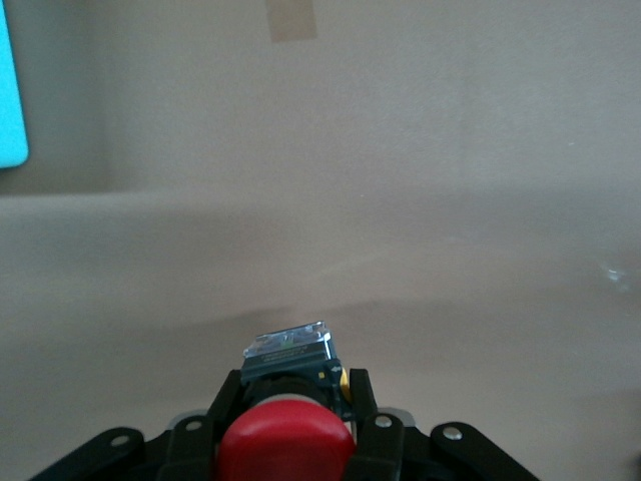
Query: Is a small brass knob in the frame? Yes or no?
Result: No.
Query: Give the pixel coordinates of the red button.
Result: (285, 441)
